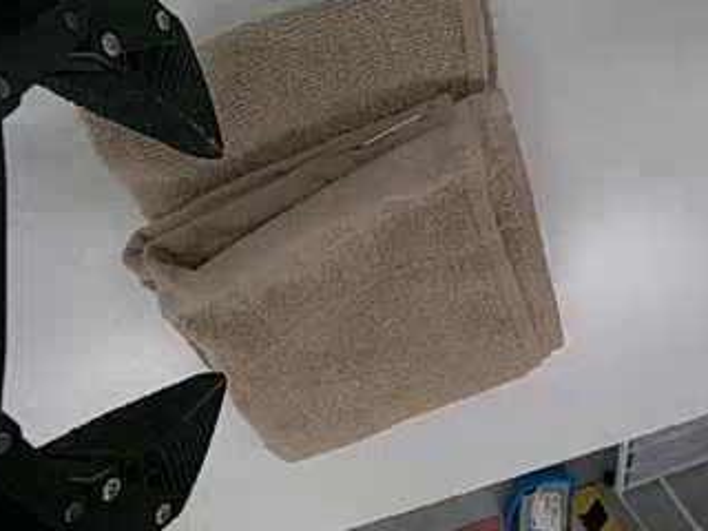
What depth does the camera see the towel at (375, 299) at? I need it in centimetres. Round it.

24 centimeters

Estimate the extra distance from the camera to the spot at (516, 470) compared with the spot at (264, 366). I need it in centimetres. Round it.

15 centimeters

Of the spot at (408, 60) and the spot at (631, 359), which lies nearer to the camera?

the spot at (408, 60)

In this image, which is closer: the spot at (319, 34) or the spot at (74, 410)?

the spot at (319, 34)

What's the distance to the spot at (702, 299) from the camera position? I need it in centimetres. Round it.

33 centimeters

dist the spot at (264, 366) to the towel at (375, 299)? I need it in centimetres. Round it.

6 centimeters

